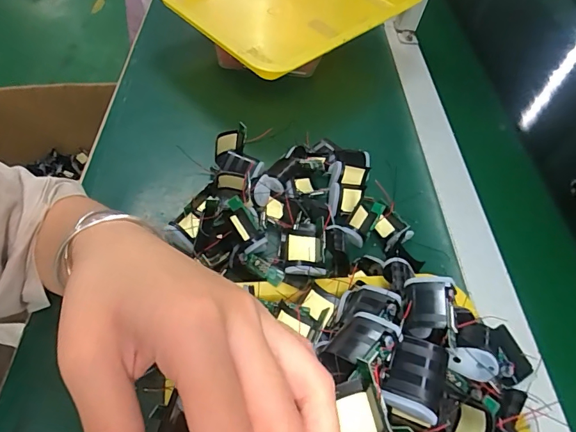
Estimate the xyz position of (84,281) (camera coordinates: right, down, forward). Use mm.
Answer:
(-77, 24, 155)

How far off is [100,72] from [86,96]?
84.0 centimetres

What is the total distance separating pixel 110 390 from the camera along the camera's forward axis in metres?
0.135

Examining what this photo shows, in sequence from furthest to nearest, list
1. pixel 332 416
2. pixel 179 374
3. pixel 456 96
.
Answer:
pixel 456 96, pixel 332 416, pixel 179 374

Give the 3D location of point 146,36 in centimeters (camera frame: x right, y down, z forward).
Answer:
(-20.0, -25.3, 56.2)

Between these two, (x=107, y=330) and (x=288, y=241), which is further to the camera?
(x=288, y=241)

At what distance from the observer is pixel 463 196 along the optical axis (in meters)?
0.492

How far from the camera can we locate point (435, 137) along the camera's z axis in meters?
0.542

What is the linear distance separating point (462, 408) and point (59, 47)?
6.876 feet

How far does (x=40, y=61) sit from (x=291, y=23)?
5.541 feet

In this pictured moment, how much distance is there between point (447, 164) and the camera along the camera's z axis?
0.514m

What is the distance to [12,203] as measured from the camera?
26.5 centimetres

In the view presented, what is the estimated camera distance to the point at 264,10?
0.558m

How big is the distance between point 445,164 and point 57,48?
1899mm

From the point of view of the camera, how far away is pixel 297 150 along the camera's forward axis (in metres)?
0.491

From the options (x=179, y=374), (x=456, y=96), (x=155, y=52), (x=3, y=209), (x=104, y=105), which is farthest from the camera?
(x=104, y=105)

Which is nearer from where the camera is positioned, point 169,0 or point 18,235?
point 18,235

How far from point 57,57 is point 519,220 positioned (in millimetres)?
1925

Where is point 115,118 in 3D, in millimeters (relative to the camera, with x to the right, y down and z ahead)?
(-209, -118, 484)

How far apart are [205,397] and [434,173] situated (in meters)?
0.456

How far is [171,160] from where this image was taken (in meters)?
0.462

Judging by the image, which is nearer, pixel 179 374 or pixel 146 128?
pixel 179 374

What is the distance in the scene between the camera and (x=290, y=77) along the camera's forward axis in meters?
0.589
